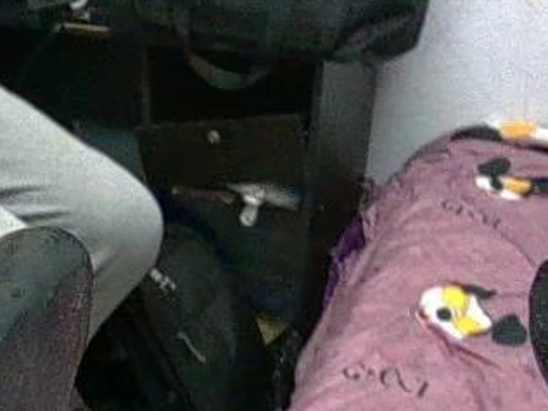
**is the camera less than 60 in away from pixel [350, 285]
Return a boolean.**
True

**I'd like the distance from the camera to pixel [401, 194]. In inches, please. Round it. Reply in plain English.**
45 in from the camera.

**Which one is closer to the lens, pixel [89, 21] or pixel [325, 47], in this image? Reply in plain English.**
Pixel [325, 47] is closer to the camera.

